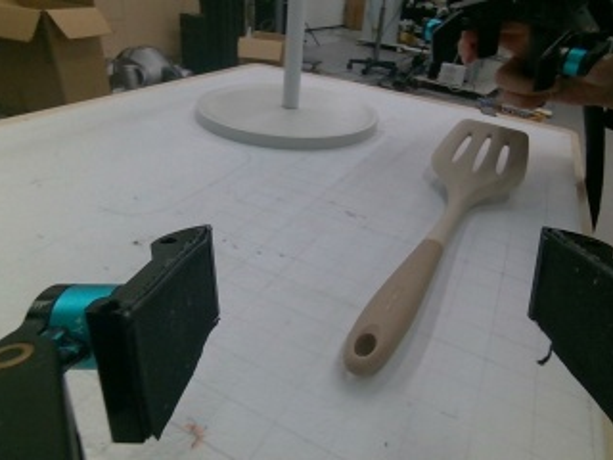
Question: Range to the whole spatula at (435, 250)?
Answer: around 10.0 inches

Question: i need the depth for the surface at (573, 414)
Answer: around 6.9 inches

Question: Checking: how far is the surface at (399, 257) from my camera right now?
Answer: around 10.5 inches

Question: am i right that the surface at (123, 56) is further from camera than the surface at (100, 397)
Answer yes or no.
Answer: yes

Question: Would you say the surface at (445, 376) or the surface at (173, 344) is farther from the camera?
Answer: the surface at (445, 376)

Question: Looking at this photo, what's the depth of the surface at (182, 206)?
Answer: around 11.9 inches

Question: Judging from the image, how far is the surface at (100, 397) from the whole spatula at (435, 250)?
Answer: around 7.5 inches

